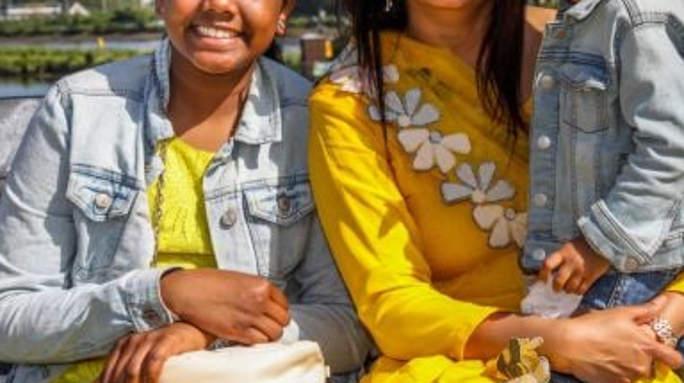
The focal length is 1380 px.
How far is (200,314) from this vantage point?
2893mm

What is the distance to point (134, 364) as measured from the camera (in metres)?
2.79

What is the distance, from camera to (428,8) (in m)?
3.12

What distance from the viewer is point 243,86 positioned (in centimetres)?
326

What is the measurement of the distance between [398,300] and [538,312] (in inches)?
11.4

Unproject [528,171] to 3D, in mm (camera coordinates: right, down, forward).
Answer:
(412, -43, 3032)

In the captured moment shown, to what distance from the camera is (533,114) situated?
289 centimetres

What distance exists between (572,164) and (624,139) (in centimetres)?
12

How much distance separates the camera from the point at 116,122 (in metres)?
3.14

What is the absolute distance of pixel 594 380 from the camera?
2.63m

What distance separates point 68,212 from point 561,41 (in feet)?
3.79

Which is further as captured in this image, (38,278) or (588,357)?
(38,278)

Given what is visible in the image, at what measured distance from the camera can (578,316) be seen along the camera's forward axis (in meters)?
2.74

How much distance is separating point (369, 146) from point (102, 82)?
655 mm

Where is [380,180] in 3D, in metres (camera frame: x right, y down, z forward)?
(0.08, -0.02, 2.98)

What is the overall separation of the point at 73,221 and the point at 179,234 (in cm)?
23

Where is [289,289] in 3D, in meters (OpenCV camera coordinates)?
(-0.12, 0.23, 3.24)

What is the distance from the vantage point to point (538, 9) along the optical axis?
3.31 meters

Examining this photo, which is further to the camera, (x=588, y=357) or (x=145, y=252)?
(x=145, y=252)

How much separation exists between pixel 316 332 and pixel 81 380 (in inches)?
20.0
